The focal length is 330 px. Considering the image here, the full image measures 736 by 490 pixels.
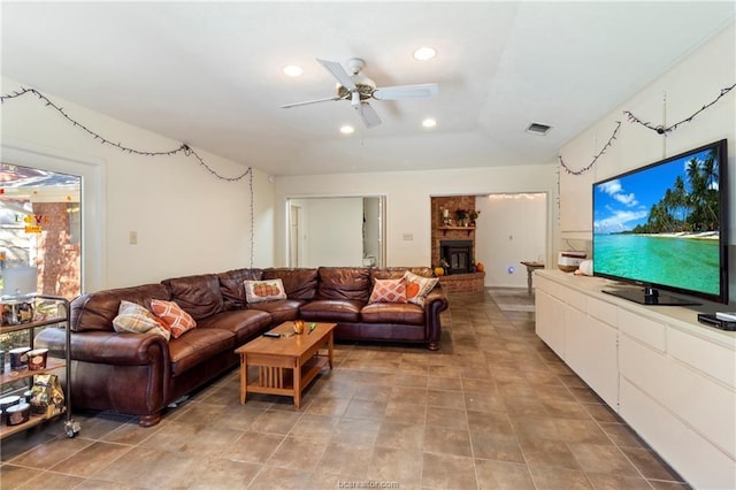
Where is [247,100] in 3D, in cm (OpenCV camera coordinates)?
(-107, -129, 291)

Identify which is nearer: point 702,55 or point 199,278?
point 702,55

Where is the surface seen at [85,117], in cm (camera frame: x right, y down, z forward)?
(-253, -114, 292)

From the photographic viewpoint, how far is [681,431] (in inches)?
65.9

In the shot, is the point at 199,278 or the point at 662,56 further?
the point at 199,278

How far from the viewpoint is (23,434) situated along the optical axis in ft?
7.14

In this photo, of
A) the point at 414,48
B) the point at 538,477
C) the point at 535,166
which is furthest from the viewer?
the point at 535,166

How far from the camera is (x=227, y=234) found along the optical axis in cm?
488

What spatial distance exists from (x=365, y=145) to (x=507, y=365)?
3.32 metres

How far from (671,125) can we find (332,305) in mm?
3535

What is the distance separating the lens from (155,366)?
2297 millimetres

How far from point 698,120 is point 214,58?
3.09 metres

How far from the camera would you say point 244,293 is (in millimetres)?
4332

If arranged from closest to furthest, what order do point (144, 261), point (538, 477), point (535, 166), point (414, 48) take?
point (538, 477) → point (414, 48) → point (144, 261) → point (535, 166)

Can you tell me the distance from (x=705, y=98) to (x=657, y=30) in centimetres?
50

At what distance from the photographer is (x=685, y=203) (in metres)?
1.89

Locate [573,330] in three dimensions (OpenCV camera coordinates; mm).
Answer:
(1872, 781, 2971)

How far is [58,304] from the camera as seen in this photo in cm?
276

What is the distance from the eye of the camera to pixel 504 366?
329cm

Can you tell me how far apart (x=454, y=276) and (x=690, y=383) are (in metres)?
5.82

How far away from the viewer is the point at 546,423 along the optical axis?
2.27 metres

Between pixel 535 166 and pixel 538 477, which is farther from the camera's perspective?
pixel 535 166

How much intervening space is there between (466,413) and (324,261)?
6259 millimetres
